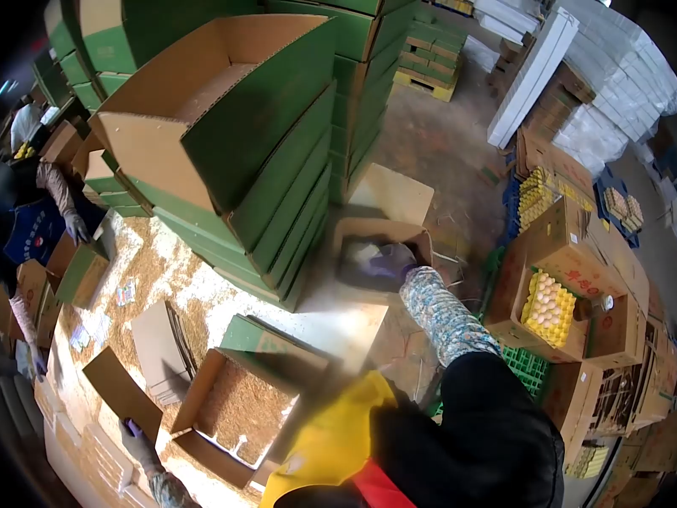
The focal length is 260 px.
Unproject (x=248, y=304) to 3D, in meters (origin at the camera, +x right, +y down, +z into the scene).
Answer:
(-0.261, 0.145, 0.716)

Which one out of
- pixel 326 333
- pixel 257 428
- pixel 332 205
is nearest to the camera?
pixel 257 428

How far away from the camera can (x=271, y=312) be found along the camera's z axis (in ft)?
2.332

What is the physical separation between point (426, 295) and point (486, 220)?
5.052 feet

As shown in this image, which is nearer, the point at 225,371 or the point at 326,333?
the point at 225,371

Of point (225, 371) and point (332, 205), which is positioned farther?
point (332, 205)

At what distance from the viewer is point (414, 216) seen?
807 mm

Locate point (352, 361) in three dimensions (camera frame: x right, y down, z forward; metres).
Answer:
(0.035, 0.285, 0.649)

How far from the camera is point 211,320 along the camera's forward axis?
69.3 centimetres

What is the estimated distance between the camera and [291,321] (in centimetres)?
69.8

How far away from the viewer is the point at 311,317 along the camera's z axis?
27.58 inches

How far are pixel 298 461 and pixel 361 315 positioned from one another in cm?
45.6

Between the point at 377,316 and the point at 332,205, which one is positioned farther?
the point at 332,205

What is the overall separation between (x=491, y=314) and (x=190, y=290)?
1.345 m

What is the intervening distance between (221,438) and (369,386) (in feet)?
1.262

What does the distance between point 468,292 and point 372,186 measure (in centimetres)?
106.9

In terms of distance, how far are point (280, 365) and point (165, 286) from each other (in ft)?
1.599

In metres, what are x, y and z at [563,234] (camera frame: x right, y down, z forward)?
(0.950, -0.077, 0.796)

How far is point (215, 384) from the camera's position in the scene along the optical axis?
0.509m

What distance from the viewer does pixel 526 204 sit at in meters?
1.393

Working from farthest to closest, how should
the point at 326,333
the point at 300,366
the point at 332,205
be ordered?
the point at 332,205 > the point at 326,333 > the point at 300,366

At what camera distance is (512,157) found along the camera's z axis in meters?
1.819

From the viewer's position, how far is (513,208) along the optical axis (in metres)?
1.516
